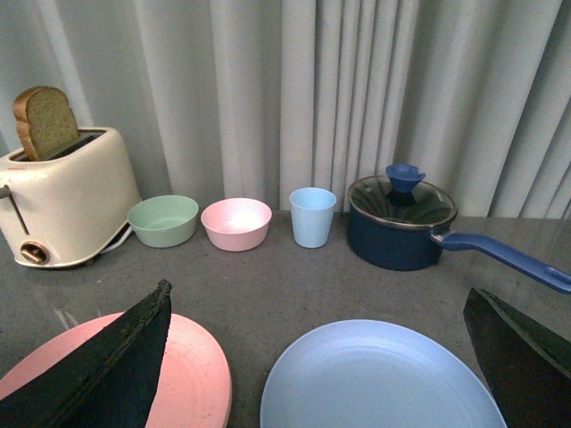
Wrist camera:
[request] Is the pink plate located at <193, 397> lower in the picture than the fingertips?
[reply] Yes.
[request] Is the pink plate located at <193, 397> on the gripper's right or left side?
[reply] Compared with the jaws, the pink plate located at <193, 397> is off to the left.
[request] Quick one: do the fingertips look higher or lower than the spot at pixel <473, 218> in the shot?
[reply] The fingertips are lower in the shot.
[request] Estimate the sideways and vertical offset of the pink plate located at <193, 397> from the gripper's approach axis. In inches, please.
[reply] The in-plane displacement from the gripper axis to the pink plate located at <193, 397> amounts to 3.9 in to the left and 10.2 in down.
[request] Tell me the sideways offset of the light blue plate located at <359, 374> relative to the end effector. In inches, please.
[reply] The off-center distance of the light blue plate located at <359, 374> from the gripper centerline is 2.8 in to the right.
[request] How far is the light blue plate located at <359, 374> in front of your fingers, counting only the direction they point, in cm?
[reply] The gripper's remaining advance to be level with the light blue plate located at <359, 374> is 17.1 cm.
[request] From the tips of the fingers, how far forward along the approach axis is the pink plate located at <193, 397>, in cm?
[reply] The along-axis distance from the fingertips to the pink plate located at <193, 397> works out to 13.7 cm.
